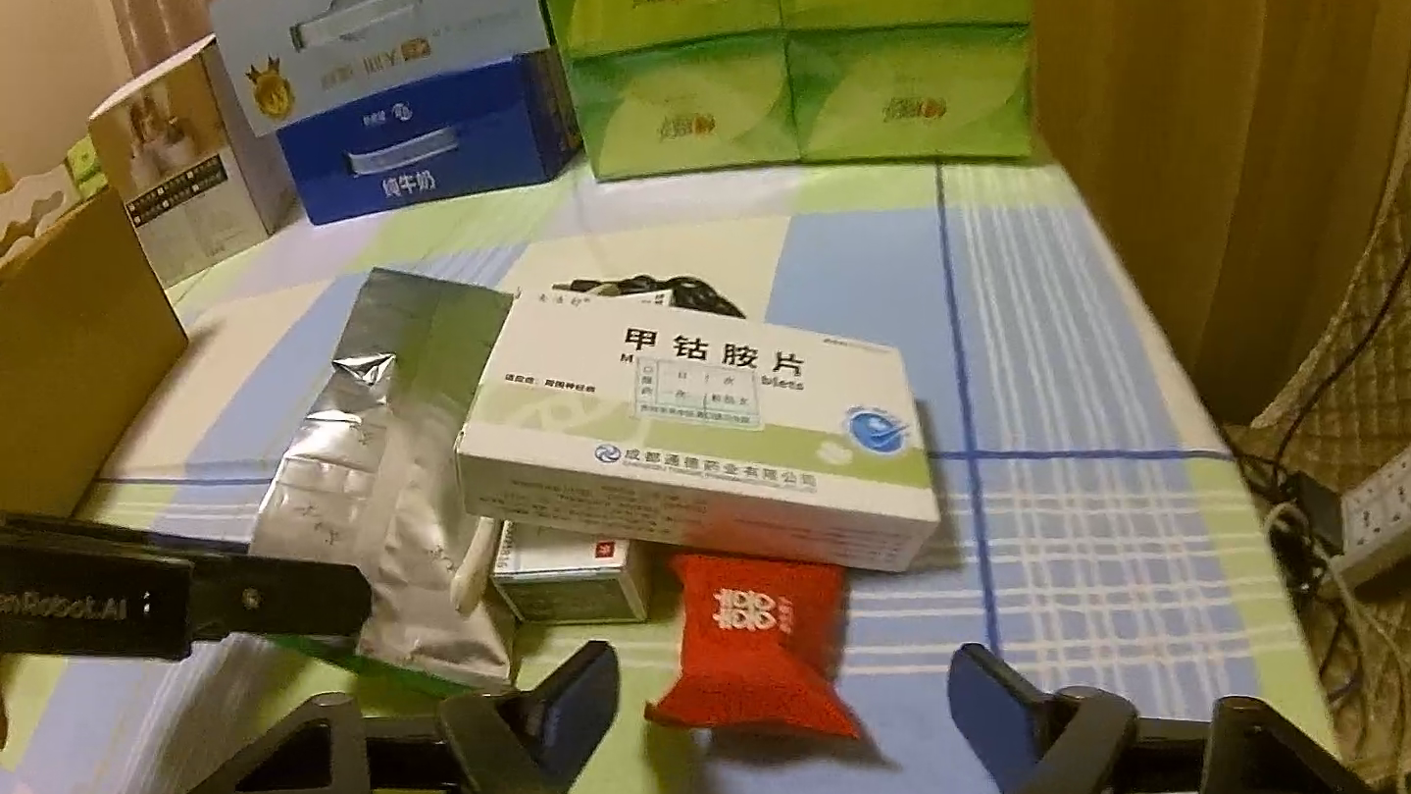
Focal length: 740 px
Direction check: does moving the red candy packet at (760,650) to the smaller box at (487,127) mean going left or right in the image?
left
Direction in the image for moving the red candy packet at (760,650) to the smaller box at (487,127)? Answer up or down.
up
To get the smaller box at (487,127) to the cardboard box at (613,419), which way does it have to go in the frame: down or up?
down
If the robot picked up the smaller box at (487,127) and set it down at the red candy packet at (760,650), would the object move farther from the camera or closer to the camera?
closer
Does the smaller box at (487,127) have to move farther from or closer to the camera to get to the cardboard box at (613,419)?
closer
